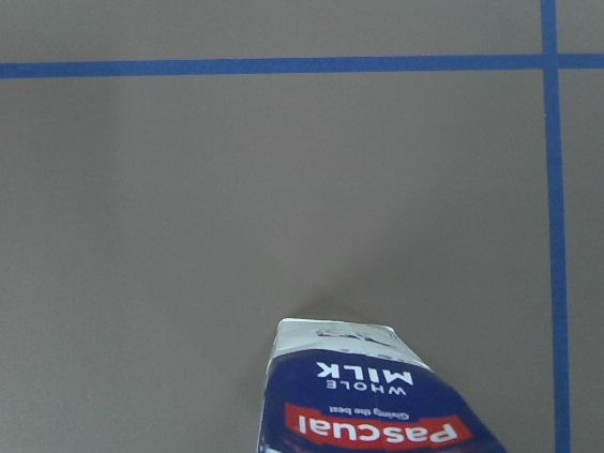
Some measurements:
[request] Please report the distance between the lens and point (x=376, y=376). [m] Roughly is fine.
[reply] 0.19 m.
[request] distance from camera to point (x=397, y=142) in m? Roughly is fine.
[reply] 0.33 m.
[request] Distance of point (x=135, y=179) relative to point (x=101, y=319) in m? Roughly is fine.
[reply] 0.09 m.
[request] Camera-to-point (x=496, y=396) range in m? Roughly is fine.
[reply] 0.32 m.
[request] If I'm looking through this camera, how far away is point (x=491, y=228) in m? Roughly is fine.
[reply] 0.33 m.
